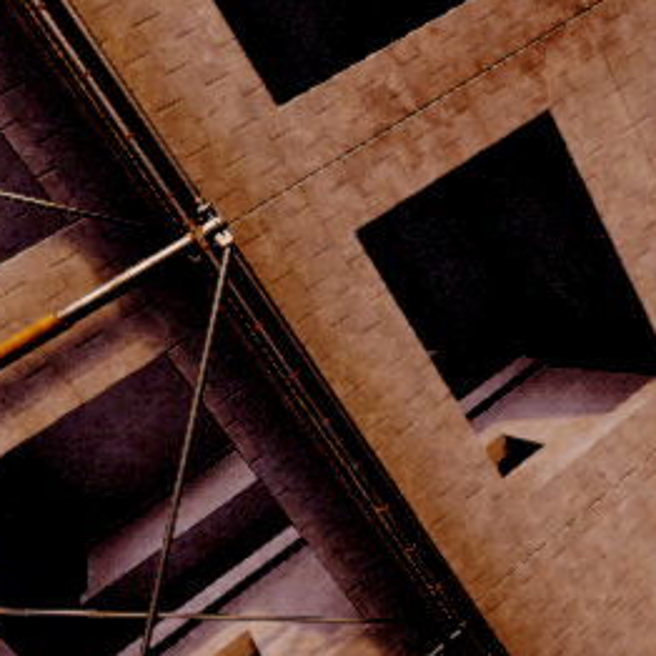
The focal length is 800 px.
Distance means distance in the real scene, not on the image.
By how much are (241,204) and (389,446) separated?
231 centimetres

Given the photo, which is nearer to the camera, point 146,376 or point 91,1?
point 91,1

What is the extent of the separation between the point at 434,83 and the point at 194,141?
2.07m

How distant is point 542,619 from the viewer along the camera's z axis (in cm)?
740

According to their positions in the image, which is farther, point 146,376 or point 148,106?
point 146,376

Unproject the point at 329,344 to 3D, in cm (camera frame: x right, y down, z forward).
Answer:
(5, 18, 691)

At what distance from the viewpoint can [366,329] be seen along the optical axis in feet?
23.0

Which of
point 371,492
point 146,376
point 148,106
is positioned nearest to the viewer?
point 371,492

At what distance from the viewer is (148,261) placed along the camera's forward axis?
191 inches

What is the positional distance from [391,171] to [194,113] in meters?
1.58

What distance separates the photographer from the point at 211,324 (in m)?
4.89

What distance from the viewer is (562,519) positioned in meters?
7.46

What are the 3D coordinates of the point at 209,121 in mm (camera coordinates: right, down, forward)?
(-818, -1493, 6711)

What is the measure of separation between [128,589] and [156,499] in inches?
162

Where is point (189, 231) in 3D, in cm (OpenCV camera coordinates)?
(-73, -50, 492)

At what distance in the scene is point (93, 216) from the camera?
6318mm

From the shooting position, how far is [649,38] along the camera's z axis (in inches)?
304

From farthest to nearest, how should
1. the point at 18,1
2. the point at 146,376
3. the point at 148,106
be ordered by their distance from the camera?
the point at 146,376 > the point at 148,106 > the point at 18,1

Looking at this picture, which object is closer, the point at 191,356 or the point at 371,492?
the point at 371,492

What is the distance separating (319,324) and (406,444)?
130cm

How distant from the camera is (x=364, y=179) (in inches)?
276

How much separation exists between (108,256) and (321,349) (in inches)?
67.5

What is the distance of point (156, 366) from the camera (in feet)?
60.3
